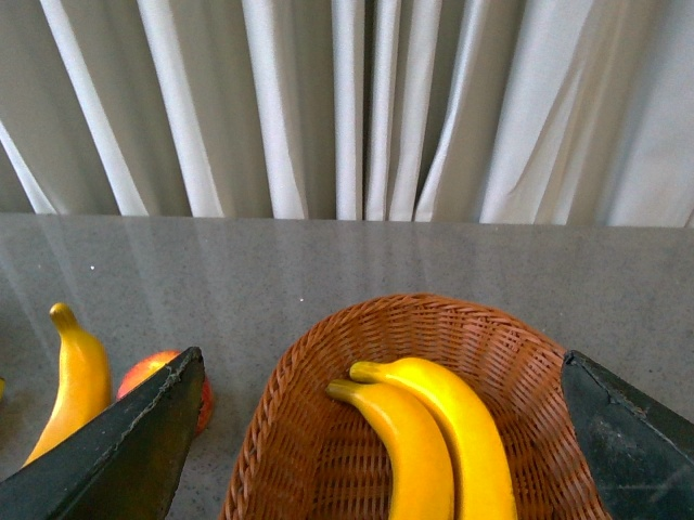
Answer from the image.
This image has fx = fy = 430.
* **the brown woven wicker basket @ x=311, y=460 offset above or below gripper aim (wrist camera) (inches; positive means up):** -8.2
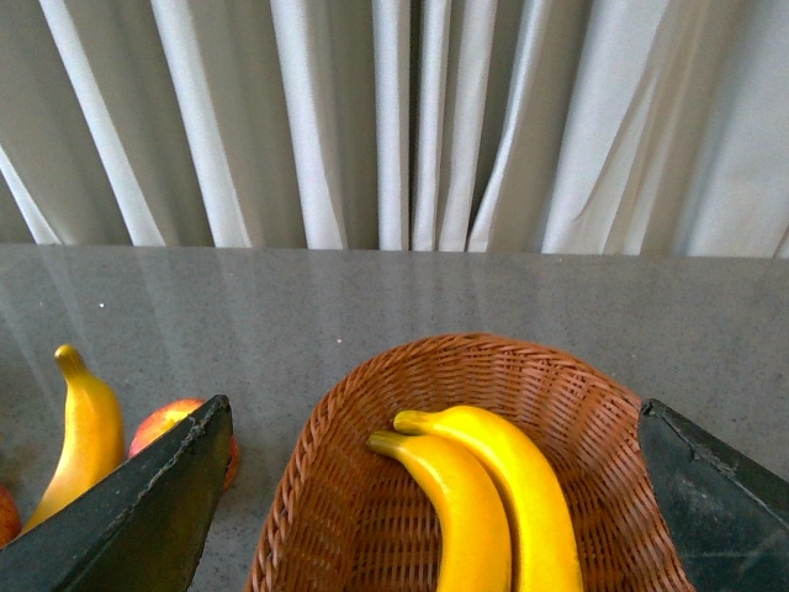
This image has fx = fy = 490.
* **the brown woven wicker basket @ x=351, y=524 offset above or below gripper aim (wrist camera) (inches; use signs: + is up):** -8.2
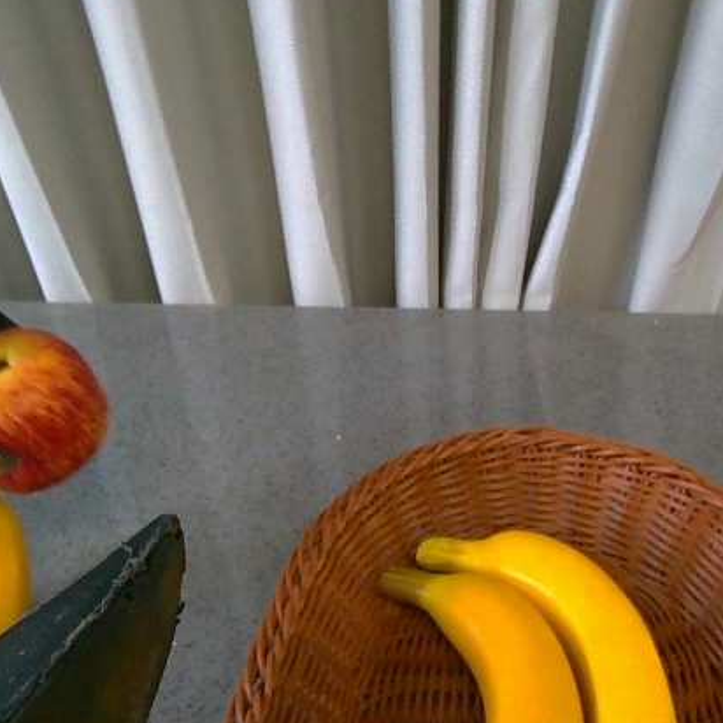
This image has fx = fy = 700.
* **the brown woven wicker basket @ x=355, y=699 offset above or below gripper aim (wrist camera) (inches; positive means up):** -8.1
